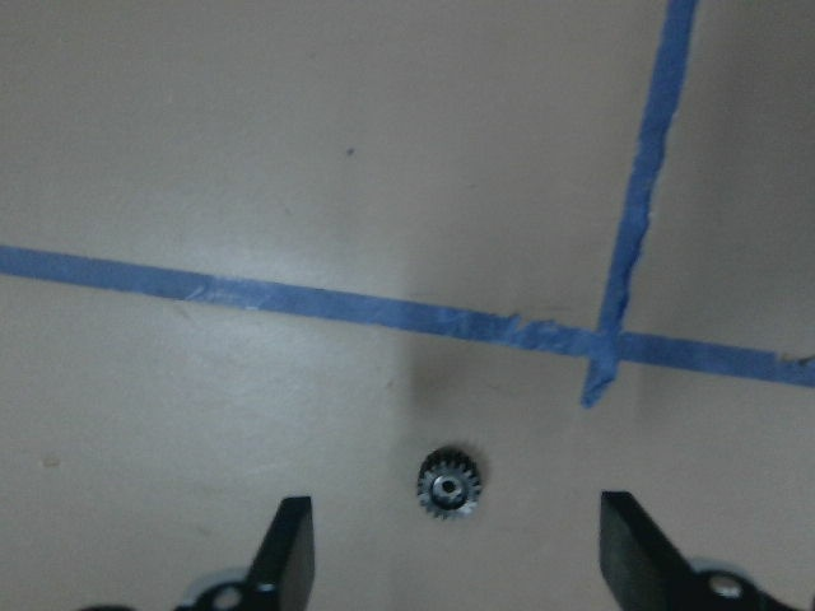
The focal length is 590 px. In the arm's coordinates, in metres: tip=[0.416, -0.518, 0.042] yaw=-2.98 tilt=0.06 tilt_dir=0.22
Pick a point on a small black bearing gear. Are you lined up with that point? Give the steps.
Small black bearing gear: pixel (448, 474)
Where the gripper would land: (452, 460)
Error right in the image ≈ -0.002 m
Error up in the image ≈ -0.005 m
Image right, in the arm's axes = (cos(yaw), sin(yaw)) = (cos(-2.98), sin(-2.98)) = (-0.987, -0.161)
Image up, in the arm's axes = (-sin(yaw), cos(yaw)) = (0.161, -0.987)
Move = error right × image right + error up × image up = -0.002 × (-0.987, -0.161) + (-0.005) × (0.161, -0.987) = (0.001, 0.005) m
Goal = tip + move = (0.416, -0.518) + (0.001, 0.005) = (0.417, -0.513) m
Length of the move = √(0.001² + 0.005²) = 0.005 m
Lined up (within 0.02 m)? 0.005 < 0.02, so yes
